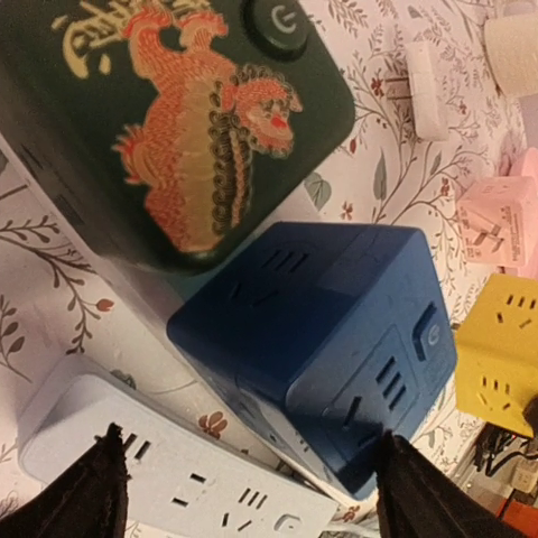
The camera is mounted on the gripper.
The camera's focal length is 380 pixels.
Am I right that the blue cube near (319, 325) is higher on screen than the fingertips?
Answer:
yes
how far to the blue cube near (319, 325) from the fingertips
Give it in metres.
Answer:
0.044 metres
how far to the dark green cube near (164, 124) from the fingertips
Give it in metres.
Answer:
0.084 metres
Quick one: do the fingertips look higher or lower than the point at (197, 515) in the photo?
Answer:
higher
